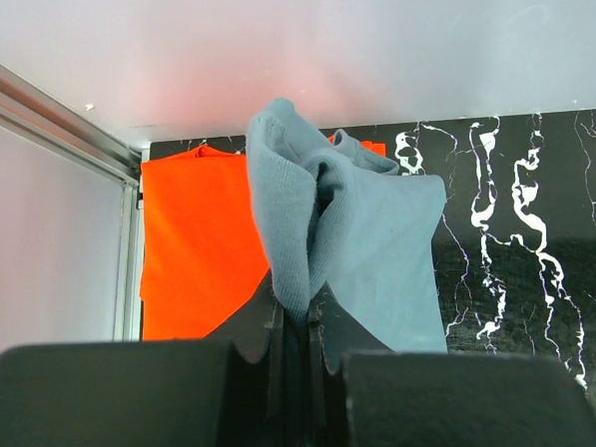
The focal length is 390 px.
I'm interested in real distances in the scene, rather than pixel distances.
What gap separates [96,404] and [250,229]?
0.344 meters

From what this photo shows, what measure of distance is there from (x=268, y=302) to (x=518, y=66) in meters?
0.296

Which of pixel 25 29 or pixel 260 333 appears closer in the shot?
pixel 260 333

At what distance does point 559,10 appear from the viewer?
9.45 inches

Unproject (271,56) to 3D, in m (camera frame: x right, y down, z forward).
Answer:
(-0.019, -0.120, 0.282)

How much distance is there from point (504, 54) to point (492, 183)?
12.1cm

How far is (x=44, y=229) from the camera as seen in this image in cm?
33.9

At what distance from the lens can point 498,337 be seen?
33.3cm

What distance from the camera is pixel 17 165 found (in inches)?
12.44

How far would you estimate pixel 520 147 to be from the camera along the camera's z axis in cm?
36.3

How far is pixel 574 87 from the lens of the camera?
326mm

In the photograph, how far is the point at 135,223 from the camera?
43.2 cm

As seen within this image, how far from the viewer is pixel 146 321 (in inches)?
14.57

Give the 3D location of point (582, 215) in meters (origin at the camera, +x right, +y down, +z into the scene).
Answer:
(0.256, -0.008, 0.342)

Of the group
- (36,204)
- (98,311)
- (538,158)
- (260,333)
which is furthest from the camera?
(98,311)

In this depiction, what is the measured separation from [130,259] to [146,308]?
74mm

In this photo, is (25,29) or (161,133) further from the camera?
(161,133)

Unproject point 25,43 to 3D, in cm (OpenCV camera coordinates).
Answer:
(-18.2, -12.0, 26.3)

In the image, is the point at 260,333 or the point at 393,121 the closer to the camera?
the point at 260,333

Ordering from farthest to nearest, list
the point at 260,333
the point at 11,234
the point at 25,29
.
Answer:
the point at 11,234, the point at 25,29, the point at 260,333

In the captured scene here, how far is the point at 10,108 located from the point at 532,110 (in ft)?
1.460

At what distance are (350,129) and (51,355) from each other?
38.4cm

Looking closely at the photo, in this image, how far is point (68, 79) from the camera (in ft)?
0.998
